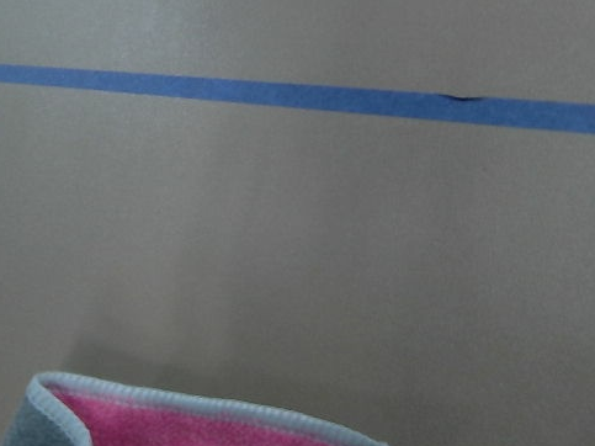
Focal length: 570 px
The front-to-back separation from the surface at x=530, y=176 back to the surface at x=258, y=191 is 0.03 m.
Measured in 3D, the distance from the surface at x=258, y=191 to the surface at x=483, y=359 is 0.10 m.
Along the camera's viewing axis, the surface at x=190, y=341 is 0.20 m out.
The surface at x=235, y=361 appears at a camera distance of 0.19 m.
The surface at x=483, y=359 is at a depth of 0.17 m.
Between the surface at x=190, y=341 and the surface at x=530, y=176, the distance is 0.12 m.
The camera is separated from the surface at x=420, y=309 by 0.18 m.
